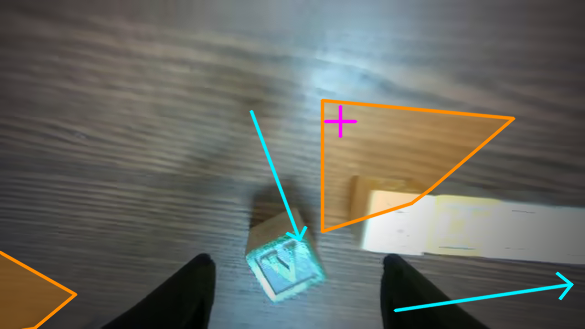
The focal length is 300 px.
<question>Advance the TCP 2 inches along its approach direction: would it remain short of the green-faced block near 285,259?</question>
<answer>no</answer>
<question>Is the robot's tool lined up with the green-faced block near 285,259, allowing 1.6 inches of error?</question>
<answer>yes</answer>
